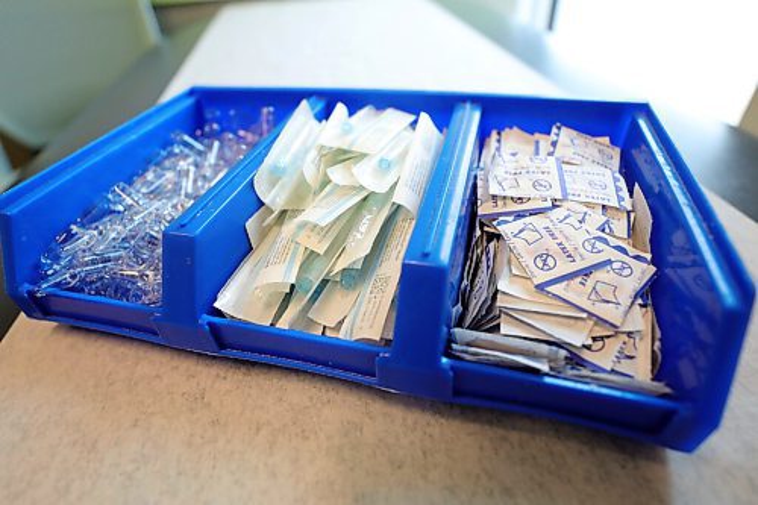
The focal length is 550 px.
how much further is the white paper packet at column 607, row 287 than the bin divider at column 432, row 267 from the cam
35 millimeters

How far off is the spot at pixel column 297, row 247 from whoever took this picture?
296 millimeters

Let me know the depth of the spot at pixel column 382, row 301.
270 millimeters

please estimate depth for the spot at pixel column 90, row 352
307 millimeters

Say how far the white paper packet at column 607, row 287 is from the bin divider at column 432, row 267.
96 millimeters

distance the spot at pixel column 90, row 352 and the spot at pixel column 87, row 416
43 millimeters

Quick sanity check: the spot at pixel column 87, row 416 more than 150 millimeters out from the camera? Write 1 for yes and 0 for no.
1

